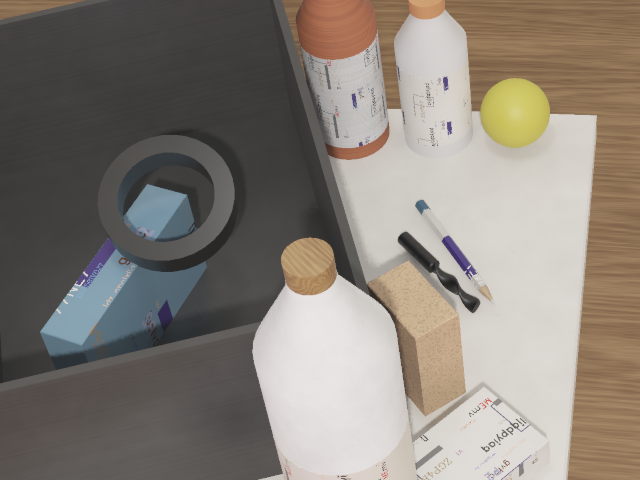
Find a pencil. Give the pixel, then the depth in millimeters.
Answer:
[454, 249], 1227 millimeters

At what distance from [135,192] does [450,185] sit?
11.16 inches

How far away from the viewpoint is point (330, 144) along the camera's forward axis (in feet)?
4.331

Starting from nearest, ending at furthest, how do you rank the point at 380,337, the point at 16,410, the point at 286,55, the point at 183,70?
the point at 380,337
the point at 16,410
the point at 286,55
the point at 183,70

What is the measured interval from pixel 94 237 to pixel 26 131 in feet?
0.403

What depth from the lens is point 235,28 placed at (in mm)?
1297

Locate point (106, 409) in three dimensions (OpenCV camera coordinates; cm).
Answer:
(-14.7, 11.7, 101.3)

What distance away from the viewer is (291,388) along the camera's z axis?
86.4cm

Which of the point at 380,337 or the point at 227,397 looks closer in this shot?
the point at 380,337

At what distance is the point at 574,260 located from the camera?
3.983ft

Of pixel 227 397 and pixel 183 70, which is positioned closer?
pixel 227 397

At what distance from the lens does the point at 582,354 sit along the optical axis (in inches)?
81.25

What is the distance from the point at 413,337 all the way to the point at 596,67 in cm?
149.5

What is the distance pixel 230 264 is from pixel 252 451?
22.1 centimetres

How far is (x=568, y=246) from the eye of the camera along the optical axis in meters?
1.225

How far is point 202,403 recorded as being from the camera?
3.377ft

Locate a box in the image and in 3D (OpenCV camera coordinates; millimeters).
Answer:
(481,444), at (117, 148, 1069)

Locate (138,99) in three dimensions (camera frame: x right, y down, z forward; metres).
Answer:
(-0.164, -0.127, 1.333)

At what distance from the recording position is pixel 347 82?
4.128 feet
